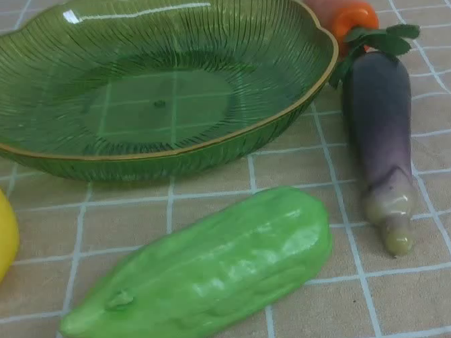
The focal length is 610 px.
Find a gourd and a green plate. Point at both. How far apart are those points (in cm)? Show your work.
Gourd: at (201, 277), depth ≈ 25.2 cm
Green plate: at (145, 82), depth ≈ 46.5 cm
Gap in the image plane ≈ 15.4 cm
Depth gap = 46.5 - 25.2 = 21.3 cm
Total distance = √(gap in the image plane² + depth gap²) = √(15.4² + 21.3²) = 26.3 cm
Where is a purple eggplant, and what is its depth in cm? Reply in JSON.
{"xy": [375, 93], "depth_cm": 36.8}
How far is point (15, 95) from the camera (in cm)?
43.5
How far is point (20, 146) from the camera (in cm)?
39.2
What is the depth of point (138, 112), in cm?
43.5
